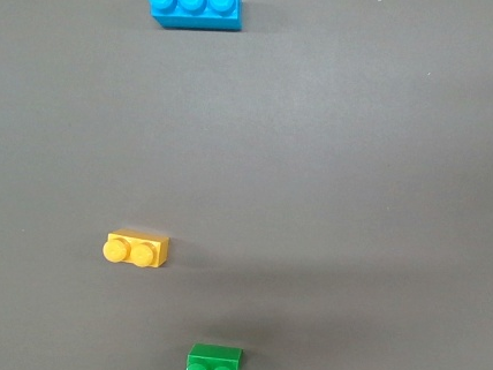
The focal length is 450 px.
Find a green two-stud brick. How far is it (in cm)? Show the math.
Location: (214, 363)
Edges: (186, 362), (239, 368)
Size in pixels = √((239 - 186)² + (368 - 362)²) = 53 px
Actual size ≈ 6.4 cm
Depth = focal length × actual size / size in pixels = 450 × 6.4 / 53 = 54.3 cm
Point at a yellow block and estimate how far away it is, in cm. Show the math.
Location: (143, 249)
Edges: (106, 243), (167, 253)
Size in pixels = √((167 - 106)² + (253 - 243)²) = 62 px
Actual size ≈ 7.0 cm
Depth = focal length × actual size / size in pixels = 450 × 7.0 / 62 = 50.8 cm
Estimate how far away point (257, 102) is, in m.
0.533
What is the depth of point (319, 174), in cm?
54.9
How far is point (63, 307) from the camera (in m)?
0.571
